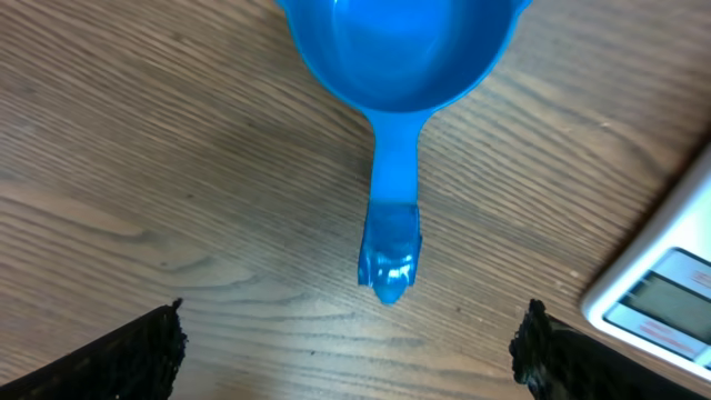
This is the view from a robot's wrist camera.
<question>Which direction on screen, down or up, brings the scale located at x=648, y=300 to the scoop located at x=398, y=53?</question>
<answer>up</answer>
<question>right or left: where does the scoop located at x=398, y=53 have to go to get to the scale located at x=648, y=300?</question>
<answer>right</answer>
<question>Moving forward 100 mm, would the gripper's fingertips go farther than the scale located at x=648, y=300?</question>
<answer>Yes</answer>
<question>Would a 300 mm forward shift leave the gripper's fingertips beyond the scoop located at x=398, y=53?</question>
<answer>Yes</answer>
